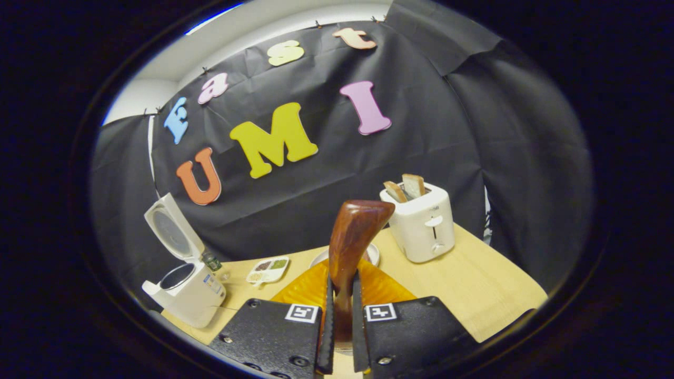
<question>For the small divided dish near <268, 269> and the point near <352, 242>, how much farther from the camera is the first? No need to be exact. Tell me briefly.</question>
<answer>About 419 mm.</answer>
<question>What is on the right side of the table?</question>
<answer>It is a white toaster with bread in it.</answer>
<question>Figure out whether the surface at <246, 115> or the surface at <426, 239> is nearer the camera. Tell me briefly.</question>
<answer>It's the surface at <426, 239>.</answer>
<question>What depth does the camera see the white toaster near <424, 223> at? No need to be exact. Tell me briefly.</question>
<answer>Maybe 296 mm.</answer>
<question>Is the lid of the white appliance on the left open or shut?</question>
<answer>The lid is open.</answer>
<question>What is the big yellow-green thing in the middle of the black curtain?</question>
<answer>It is a letter M.</answer>
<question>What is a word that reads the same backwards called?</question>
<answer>A palindrome</answer>
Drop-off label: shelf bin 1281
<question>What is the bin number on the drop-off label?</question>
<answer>The bin number is 1281.</answer>
